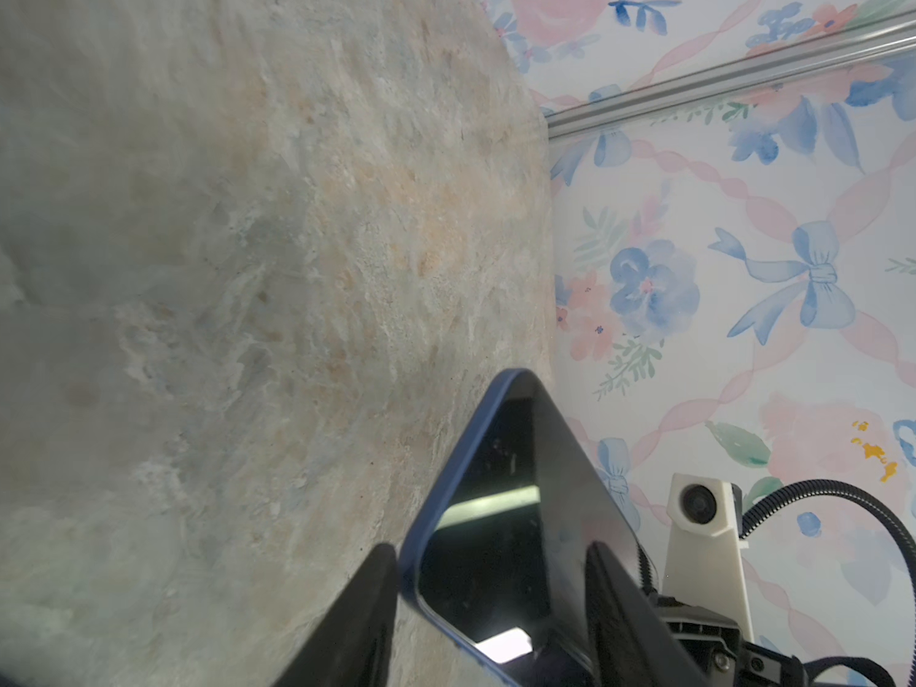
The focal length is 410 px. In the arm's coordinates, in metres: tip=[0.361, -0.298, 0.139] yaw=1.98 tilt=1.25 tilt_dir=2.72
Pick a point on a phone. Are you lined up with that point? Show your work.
Phone: at (516, 511)
Where the gripper would land if lowered vertically: (435, 559)
Gap right in the picture ≈ 0.032 m
Gap up in the picture ≈ 0.006 m
Picture right, in the arm's axes = (cos(yaw), sin(yaw)) = (cos(1.98), sin(1.98)) = (-0.398, 0.917)
Picture up, in the arm's axes = (-sin(yaw), cos(yaw)) = (-0.917, -0.398)
Move = gap right × picture right + gap up × picture up = 0.032 × (-0.398, 0.917) + 0.006 × (-0.917, -0.398) = (-0.018, 0.027) m
Goal = tip + move = (0.361, -0.298) + (-0.018, 0.027) = (0.343, -0.271) m
Length of the move = √((-0.018)² + 0.027²) = 0.032 m
Lined up (within 0.02 m)? 0.032 ≥ 0.02, so no
